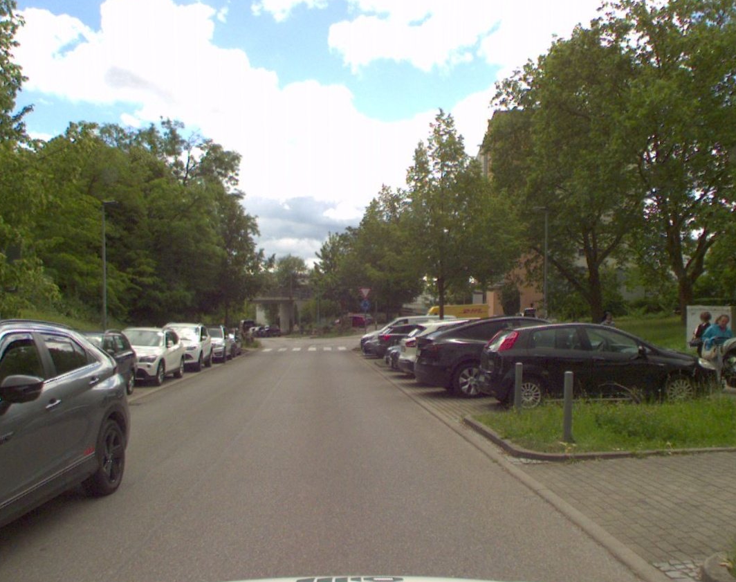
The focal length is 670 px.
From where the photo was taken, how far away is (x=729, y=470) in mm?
6456

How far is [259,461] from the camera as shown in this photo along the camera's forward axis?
24.9 ft

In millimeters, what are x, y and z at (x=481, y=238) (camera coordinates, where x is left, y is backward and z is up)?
(-3843, -23379, 1761)

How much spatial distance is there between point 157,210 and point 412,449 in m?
29.6

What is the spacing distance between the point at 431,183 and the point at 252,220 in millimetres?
23730

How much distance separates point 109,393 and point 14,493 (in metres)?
1.81

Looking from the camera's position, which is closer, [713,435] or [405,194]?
[713,435]

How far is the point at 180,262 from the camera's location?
4250cm

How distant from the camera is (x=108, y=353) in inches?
258

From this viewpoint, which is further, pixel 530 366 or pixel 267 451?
pixel 530 366

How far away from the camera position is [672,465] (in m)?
6.76

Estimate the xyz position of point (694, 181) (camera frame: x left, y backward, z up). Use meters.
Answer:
(-17.24, -36.80, 5.68)

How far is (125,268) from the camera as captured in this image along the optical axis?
3521cm

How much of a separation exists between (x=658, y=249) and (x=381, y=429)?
3623 centimetres

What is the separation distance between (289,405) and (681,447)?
7784 mm

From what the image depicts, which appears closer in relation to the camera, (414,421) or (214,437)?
(214,437)

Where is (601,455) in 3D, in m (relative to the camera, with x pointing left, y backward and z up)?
(-2.50, -7.32, -1.76)

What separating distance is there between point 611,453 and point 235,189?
44.1 metres

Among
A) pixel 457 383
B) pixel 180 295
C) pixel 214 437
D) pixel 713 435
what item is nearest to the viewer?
pixel 713 435

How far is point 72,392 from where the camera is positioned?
18.0 ft

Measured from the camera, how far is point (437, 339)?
13634mm

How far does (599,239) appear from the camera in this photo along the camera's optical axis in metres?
42.8

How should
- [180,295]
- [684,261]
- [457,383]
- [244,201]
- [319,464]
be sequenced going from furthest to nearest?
1. [244,201]
2. [684,261]
3. [180,295]
4. [457,383]
5. [319,464]
